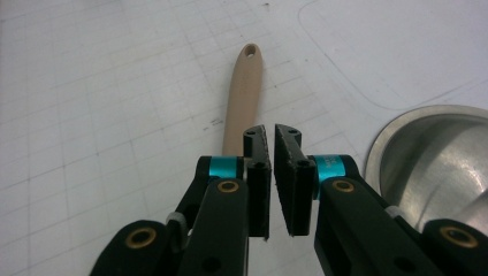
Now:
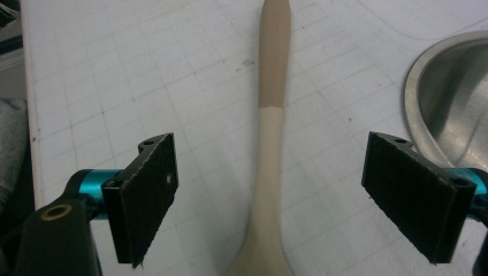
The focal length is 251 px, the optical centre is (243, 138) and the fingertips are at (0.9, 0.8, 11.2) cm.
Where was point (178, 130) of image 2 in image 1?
[139, 192]
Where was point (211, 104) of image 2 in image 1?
[174, 164]
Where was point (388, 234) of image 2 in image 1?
out of view
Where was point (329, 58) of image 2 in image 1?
[297, 122]
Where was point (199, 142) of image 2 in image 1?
[157, 208]
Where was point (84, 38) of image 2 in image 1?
[55, 80]
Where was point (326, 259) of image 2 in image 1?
out of view
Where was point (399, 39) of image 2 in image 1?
[367, 107]
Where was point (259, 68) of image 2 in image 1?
[226, 129]
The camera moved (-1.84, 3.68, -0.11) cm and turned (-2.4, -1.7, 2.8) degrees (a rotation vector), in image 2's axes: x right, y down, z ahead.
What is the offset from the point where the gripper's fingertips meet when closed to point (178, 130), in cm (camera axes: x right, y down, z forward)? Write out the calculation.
In image 1: (139, 192)
Lens distortion: small
With the camera's turn undone = (139, 192) rotated by (2.4, 1.7, -2.8) degrees = (151, 185)
Parallax in y = 185 - 130 = 55 px
Pixels from centre = 185 - 138 = 47 px
Depth = (focal length * move down - pixels from centre * move ahead) / parallax = (251 * 3.68 - 47 * (-0.11)) / 55 = (923.68 - (-5.17)) / 55 = 928.85 / 55 = 16.9 cm
Right of the camera = (x - centre x) * depth / focal length = (178 - 243) * 16.9 / 251 = -4.4 cm
Down from the camera = (y - centre y) * depth / focal length = (130 - 138) * 16.9 / 251 = -0.5 cm
Offset = (right, down, depth) - fingertips = (-4.4, -0.5, 16.9) - (0.9, 0.8, 11.2) = (-5.3, -1.3, 5.7) cm
If I closed now, would that point be between the fingertips? no
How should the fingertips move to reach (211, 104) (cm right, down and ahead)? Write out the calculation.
In image 1: (174, 164)
Lens distortion: small
With the camera's turn undone = (174, 164) rotated by (2.4, 1.7, -2.8) degrees = (183, 156)
Parallax in y = 156 - 104 = 52 px
Pixels from centre = 156 - 138 = 18 px
Depth = (focal length * move down - pixels from centre * move ahead) / parallax = (251 * 3.68 - 18 * (-0.11)) / 52 = (923.68 - (-1.98)) / 52 = 925.66 / 52 = 17.8 cm
Right of the camera = (x - centre x) * depth / focal length = (211 - 243) * 17.8 / 251 = -2.3 cm
Down from the camera = (y - centre y) * depth / focal length = (104 - 138) * 17.8 / 251 = -2.4 cm
Offset = (right, down, depth) - fingertips = (-2.3, -2.4, 17.8) - (0.9, 0.8, 11.2) = (-3.2, -3.2, 6.6) cm
If I closed now, would that point be between the fingertips? no
